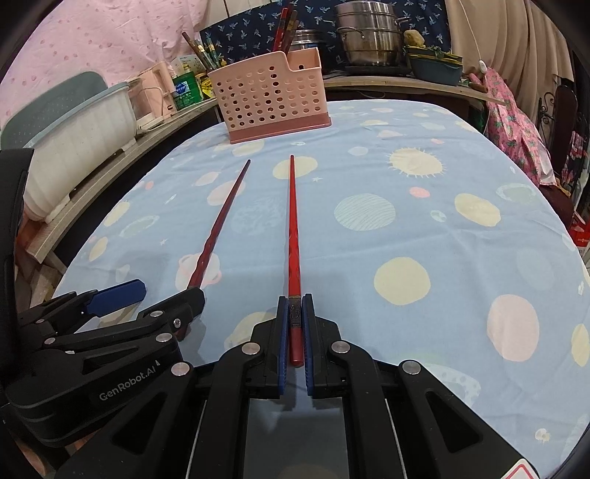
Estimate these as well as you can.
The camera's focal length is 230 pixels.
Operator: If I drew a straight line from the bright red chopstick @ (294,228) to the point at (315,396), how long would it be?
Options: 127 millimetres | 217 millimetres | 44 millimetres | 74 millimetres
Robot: 127 millimetres
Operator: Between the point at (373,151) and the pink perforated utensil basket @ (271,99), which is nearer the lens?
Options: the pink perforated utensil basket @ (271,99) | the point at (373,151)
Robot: the point at (373,151)
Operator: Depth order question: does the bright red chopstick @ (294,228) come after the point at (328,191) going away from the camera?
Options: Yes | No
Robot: No
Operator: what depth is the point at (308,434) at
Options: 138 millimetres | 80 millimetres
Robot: 80 millimetres
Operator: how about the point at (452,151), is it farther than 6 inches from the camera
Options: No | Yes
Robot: Yes
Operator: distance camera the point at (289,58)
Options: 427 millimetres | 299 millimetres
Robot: 299 millimetres
